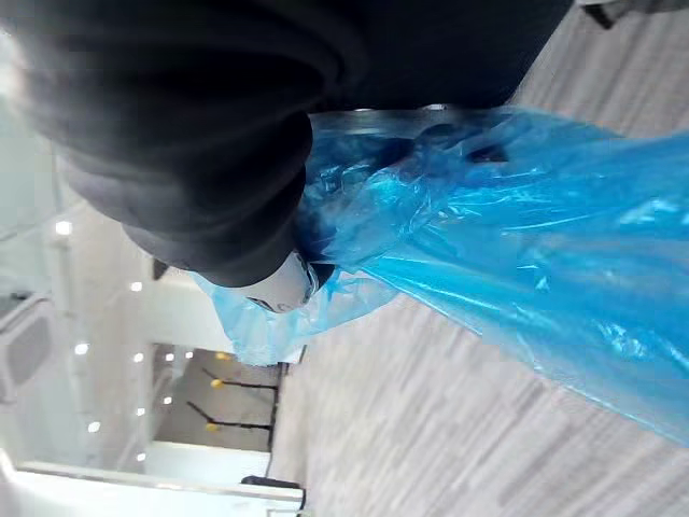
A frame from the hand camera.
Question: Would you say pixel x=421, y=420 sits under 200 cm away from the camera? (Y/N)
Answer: Y

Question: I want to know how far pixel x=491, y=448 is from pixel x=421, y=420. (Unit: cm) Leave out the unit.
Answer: 46.2

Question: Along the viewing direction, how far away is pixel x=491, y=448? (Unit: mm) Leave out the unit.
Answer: 1023

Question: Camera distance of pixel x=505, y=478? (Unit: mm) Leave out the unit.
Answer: 954

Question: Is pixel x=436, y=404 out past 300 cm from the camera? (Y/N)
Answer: N

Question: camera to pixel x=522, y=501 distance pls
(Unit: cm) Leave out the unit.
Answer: 88.6

